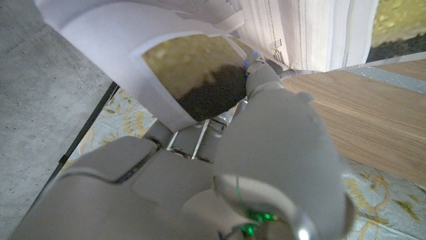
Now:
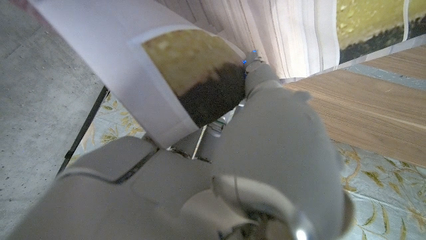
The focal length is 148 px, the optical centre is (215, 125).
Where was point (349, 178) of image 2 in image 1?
[378, 207]
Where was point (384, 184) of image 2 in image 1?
[420, 217]
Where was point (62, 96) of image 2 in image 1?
[63, 96]
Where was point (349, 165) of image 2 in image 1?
[377, 192]
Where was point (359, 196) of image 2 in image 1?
[392, 231]
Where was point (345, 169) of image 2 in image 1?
[373, 196]
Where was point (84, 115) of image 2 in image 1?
[85, 117]
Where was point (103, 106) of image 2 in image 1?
[105, 109]
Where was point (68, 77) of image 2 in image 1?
[72, 77]
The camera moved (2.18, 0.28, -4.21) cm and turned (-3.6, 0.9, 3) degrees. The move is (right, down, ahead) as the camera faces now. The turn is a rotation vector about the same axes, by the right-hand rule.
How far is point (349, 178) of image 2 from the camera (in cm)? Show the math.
Same point in image 1: (378, 207)
Lens distortion: small, but non-square pixels can throw off triangulation
Depth ~ 42.5 cm
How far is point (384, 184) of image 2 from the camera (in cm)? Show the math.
Same point in image 1: (420, 217)
Lens distortion: small, but non-square pixels can throw off triangulation
Depth ~ 42.7 cm
